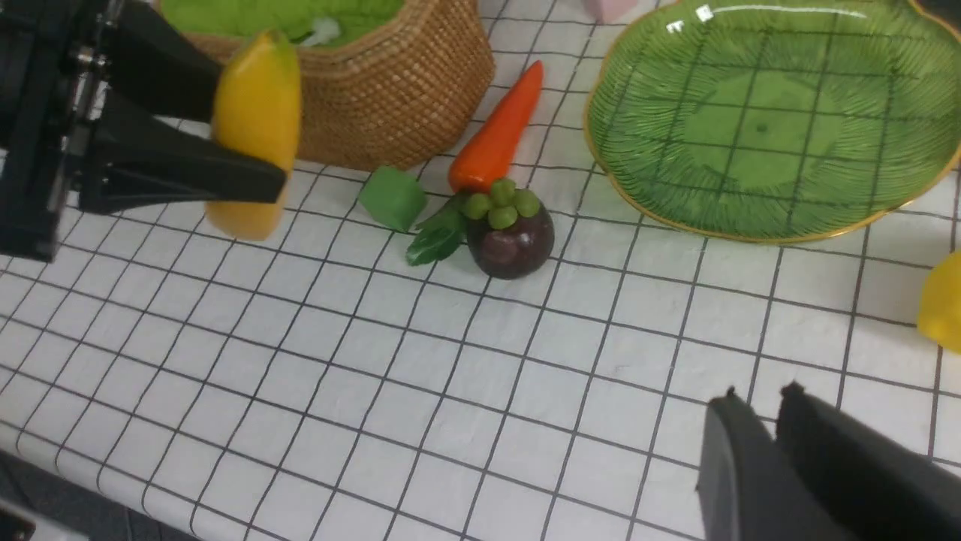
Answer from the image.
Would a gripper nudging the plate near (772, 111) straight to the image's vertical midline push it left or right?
left

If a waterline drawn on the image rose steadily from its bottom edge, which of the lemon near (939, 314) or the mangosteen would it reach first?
the lemon

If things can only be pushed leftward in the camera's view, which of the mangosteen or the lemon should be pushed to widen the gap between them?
the mangosteen

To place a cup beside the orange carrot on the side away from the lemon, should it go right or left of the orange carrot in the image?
left

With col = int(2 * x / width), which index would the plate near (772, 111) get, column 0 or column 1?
column 1

